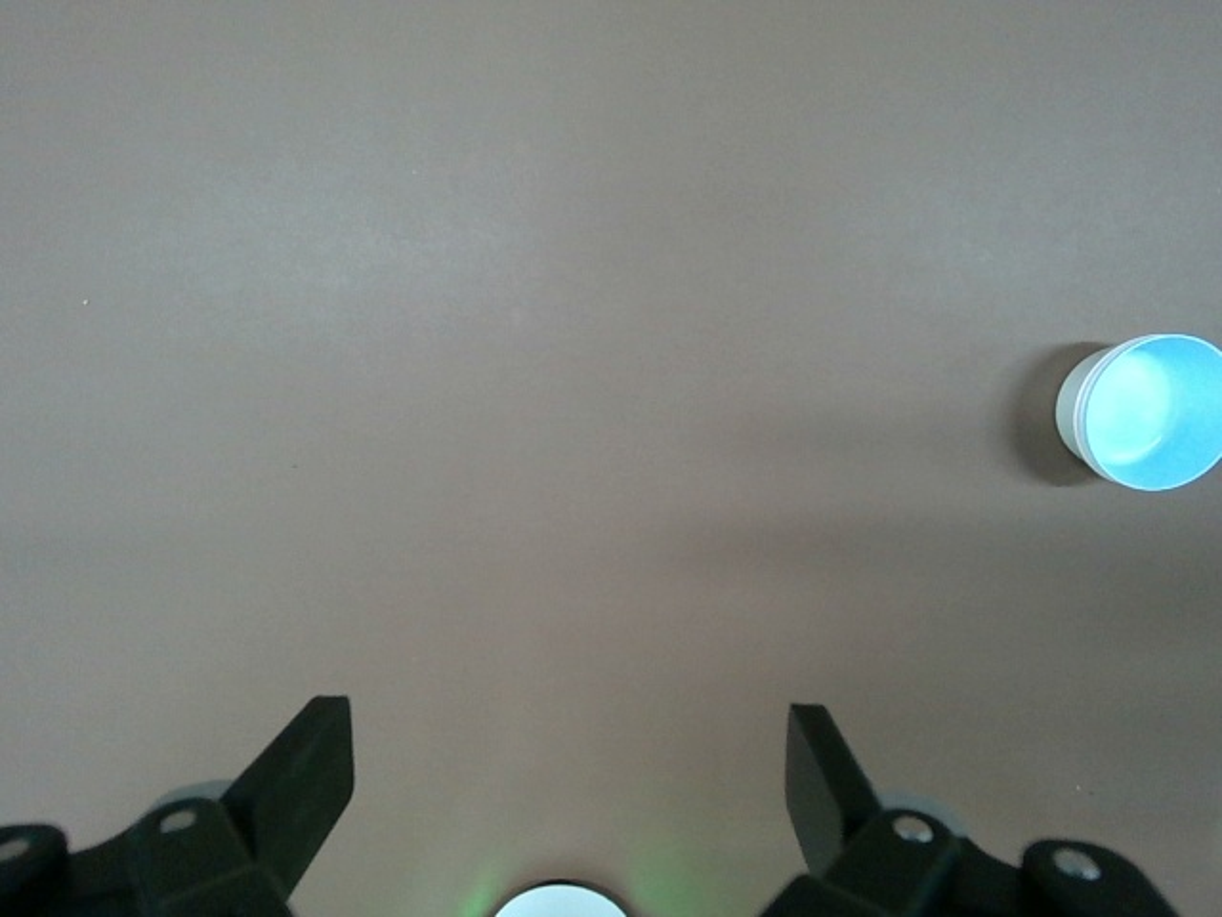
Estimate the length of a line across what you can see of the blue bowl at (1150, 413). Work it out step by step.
Real size: about 11.7 cm
Edge pixels: (1137, 339), (1137, 490)
Apparent size = 490 - 339 = 151 px
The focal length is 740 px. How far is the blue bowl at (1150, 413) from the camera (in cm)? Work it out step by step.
Depth = focal length * real size / apparent size = 740 * 11.7 / 151 = 57.3 cm
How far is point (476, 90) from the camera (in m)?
0.566
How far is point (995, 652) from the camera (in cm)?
64.5
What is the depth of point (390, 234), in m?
0.585
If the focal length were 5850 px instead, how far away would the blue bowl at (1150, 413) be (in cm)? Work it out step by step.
Depth = focal length * real size / apparent size = 5850 * 11.7 / 151 = 453.3 cm
